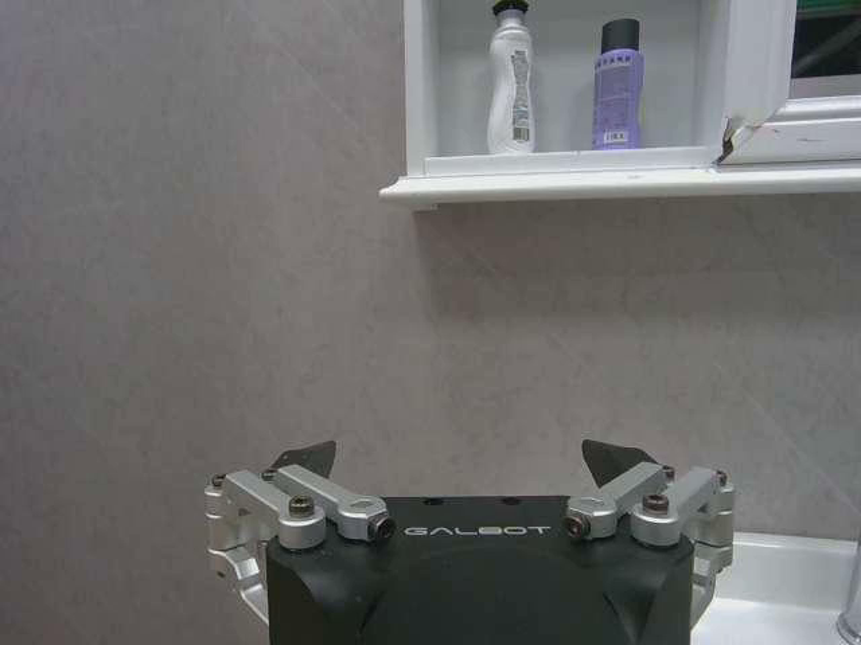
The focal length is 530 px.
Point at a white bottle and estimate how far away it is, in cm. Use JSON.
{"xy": [513, 120], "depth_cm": 49.3}
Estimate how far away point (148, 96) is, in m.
0.637
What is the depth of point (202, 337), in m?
0.671
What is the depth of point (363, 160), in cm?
60.2
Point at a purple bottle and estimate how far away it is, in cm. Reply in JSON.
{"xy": [614, 121], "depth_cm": 47.8}
